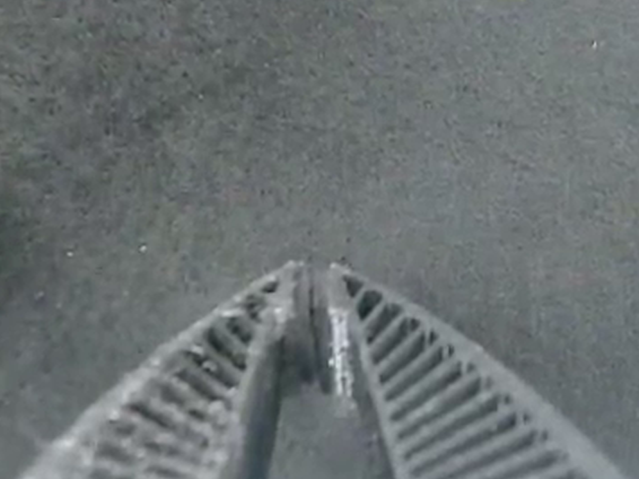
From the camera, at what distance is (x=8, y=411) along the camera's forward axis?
6.23 inches

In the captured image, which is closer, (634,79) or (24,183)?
(24,183)

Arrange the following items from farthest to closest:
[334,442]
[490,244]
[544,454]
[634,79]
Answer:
[634,79]
[490,244]
[334,442]
[544,454]

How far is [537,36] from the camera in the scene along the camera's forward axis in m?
0.213

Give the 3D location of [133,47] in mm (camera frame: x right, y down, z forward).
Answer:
(-43, -44, 189)

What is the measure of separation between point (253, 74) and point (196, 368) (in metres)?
0.101

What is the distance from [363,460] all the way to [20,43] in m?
0.116

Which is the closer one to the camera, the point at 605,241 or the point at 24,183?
the point at 24,183

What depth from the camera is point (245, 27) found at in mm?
196

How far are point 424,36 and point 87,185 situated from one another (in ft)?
0.300

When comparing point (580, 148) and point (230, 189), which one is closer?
point (230, 189)

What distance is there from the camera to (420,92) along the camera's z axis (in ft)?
0.654

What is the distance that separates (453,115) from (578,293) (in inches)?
2.05

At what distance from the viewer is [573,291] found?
0.188m

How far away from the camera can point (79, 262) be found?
170 millimetres

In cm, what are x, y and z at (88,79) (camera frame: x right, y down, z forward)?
(-5.2, -3.6, 18.4)

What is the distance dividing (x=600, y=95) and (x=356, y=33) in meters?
0.067

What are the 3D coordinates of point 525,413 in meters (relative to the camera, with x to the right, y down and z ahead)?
(0.024, 0.020, 0.096)

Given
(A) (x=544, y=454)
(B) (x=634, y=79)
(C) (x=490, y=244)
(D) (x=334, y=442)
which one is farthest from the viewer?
(B) (x=634, y=79)

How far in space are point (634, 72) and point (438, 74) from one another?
2.24 inches

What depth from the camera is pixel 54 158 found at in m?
0.176

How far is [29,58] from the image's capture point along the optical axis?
0.183m

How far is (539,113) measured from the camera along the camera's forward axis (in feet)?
0.669
